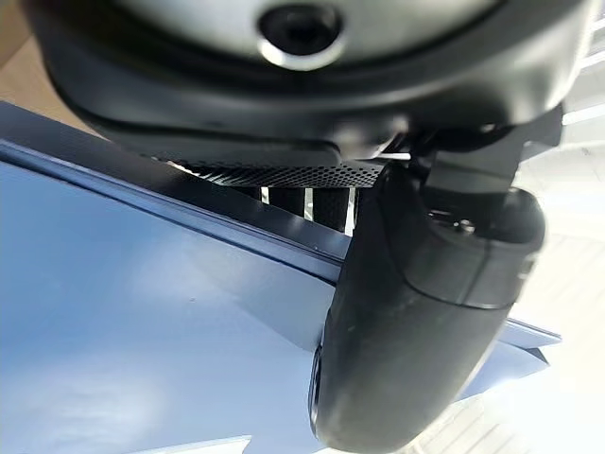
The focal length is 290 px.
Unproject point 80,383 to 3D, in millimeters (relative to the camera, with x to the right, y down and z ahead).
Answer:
(-105, 65, 127)

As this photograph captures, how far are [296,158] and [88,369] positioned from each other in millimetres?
134

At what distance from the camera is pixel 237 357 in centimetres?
13.1

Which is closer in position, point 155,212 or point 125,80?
point 125,80

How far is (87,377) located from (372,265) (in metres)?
0.140

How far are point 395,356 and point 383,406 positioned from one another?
23 mm

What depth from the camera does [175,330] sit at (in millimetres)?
117

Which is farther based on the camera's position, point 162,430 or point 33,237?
point 162,430

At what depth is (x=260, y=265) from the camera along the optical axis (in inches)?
3.77

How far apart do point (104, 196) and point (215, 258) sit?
35 mm

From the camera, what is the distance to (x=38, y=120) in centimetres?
7.7

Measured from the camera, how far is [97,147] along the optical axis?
8.1 centimetres

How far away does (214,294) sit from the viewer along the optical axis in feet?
0.347

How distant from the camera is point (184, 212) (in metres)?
0.083

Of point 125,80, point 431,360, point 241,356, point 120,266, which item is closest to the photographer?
point 125,80

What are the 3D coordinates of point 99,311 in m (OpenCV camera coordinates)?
(-0.081, 0.028, 0.108)

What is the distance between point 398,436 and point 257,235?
0.262 ft

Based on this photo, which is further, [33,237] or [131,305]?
[131,305]

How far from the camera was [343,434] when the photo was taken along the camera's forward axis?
9.8cm

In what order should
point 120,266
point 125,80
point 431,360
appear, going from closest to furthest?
point 125,80 < point 431,360 < point 120,266

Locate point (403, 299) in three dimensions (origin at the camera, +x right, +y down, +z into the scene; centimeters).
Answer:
(2.0, 1.4, 6.4)

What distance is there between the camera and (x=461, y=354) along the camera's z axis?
69mm

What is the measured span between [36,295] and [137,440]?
0.106 metres
